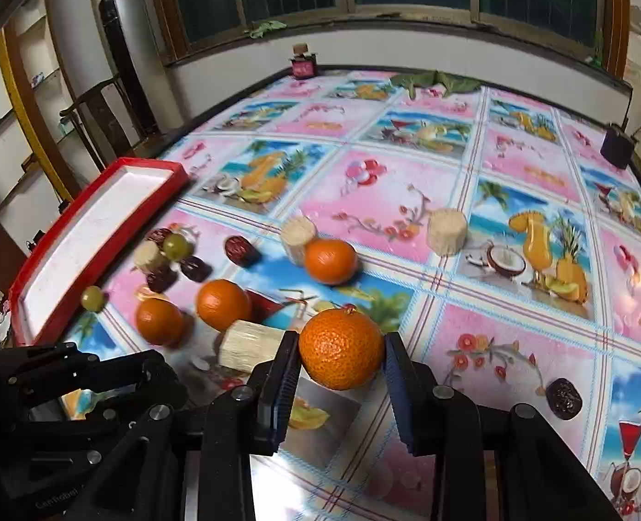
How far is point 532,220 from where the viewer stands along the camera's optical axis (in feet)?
0.663

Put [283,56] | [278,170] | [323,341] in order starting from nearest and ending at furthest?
[323,341], [278,170], [283,56]

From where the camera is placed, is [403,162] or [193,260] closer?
[193,260]

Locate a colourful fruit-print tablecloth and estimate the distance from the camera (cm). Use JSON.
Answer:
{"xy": [379, 190], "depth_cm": 25.2}

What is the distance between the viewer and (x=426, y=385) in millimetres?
80

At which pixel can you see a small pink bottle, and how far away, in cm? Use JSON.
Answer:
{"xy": [304, 65], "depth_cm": 53.8}

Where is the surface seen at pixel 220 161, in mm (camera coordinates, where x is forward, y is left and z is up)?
(349, 136, 134)

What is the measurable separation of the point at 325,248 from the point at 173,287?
0.456 feet

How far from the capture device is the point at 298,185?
0.278 meters

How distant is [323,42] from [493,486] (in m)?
1.586

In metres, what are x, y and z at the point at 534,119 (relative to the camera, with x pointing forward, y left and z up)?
(0.333, -0.356, 0.244)

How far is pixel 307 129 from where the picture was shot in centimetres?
36.0

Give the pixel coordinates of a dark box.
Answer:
[616, 148]

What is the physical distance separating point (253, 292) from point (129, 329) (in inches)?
4.73

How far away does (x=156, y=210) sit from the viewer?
28.6 cm

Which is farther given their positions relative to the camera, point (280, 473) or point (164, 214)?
point (164, 214)

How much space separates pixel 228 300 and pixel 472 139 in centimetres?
33.4

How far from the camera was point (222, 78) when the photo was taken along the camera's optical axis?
1.492 m

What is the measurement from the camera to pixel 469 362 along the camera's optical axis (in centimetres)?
14.4

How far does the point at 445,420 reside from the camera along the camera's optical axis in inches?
2.47

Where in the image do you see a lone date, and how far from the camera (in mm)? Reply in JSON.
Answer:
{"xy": [563, 397], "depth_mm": 100}
